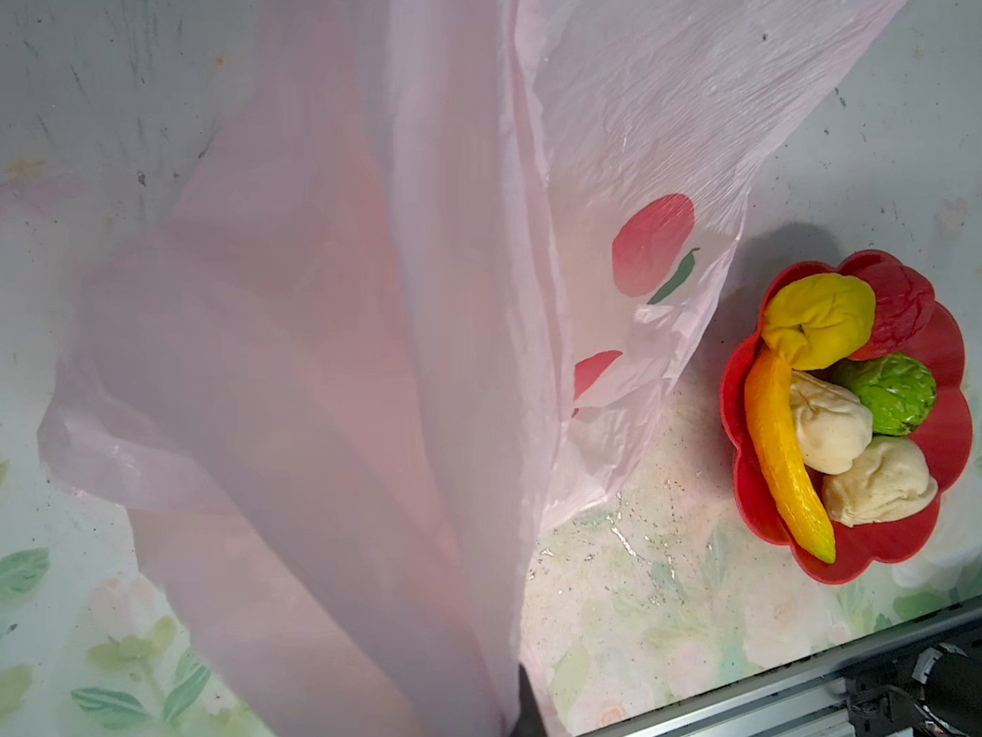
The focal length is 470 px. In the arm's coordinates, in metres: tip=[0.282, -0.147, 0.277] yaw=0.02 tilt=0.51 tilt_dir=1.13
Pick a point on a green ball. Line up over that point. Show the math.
Green ball: at (892, 382)
Where the gripper would land: (406, 479)
Gap right in the image ≈ 0.379 m
Gap up in the image ≈ 0.068 m
Image right, in the arm's axes = (cos(yaw), sin(yaw)) = (cos(0.02), sin(0.02)) = (1.000, 0.020)
Image up, in the arm's axes = (-sin(yaw), cos(yaw)) = (-0.020, 1.000)
Move = gap right × image right + gap up × image up = 0.379 × (1.000, 0.020) + 0.068 × (-0.020, 1.000) = (0.378, 0.076) m
New position = tip + move = (0.282, -0.147) + (0.378, 0.076) = (0.660, -0.071) m
Length of the move = √(0.378² + 0.076²) = 0.386 m
Lined up already (within 0.02 m)? 0.386 ≥ 0.02, so no
